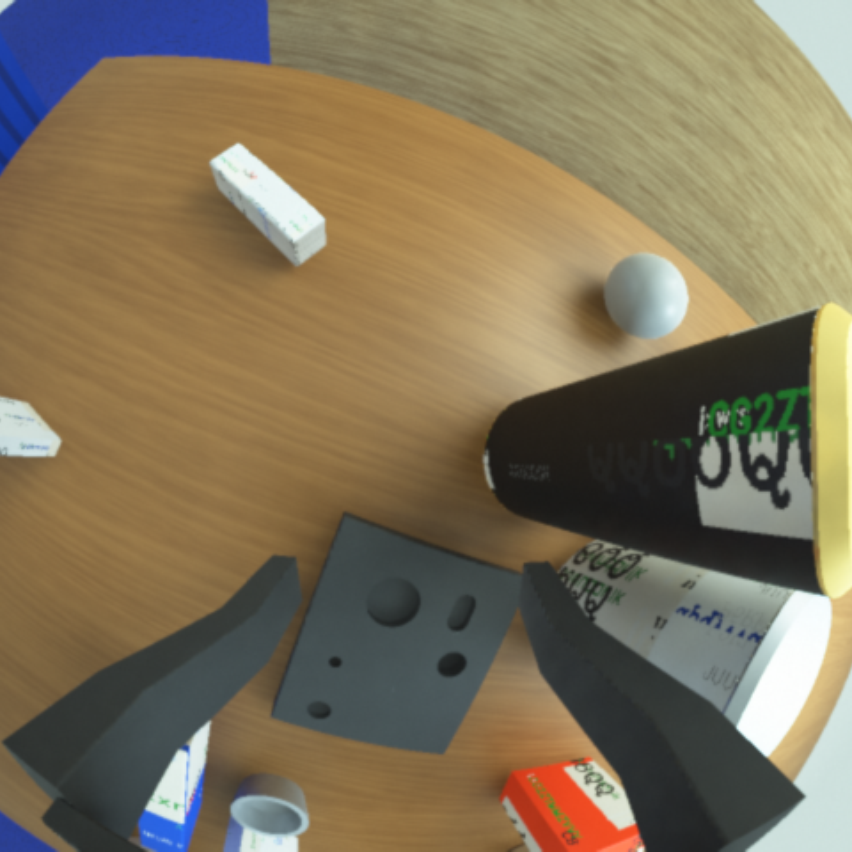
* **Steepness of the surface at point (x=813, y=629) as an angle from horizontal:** 0 degrees
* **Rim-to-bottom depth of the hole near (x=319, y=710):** 4 mm
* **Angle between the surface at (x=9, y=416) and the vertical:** 0 degrees
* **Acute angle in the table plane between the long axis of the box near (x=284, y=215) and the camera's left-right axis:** 45 degrees
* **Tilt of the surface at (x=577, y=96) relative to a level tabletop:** 90 degrees
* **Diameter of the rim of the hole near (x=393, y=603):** 21 mm
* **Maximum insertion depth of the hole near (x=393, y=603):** 6 mm
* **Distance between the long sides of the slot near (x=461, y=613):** 9 mm
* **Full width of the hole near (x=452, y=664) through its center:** 12 mm
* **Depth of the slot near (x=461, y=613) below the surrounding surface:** 5 mm
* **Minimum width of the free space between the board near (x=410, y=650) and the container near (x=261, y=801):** 47 mm
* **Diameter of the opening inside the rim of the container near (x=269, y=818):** 31 mm
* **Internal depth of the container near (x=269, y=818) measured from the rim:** 14 mm
